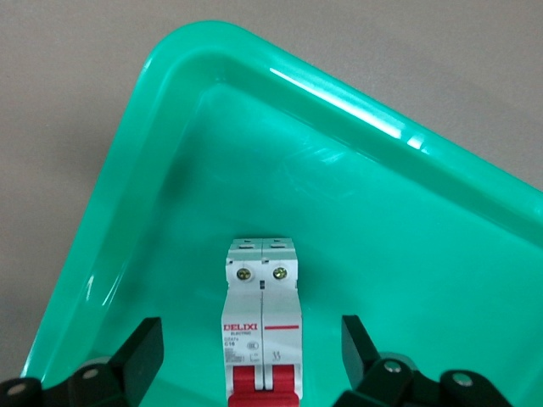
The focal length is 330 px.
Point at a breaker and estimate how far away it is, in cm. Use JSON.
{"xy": [263, 326], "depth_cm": 14.3}
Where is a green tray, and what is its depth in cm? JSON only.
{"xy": [127, 170], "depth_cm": 16.3}
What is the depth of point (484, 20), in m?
0.179
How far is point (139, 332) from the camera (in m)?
0.134
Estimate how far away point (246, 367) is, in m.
0.146
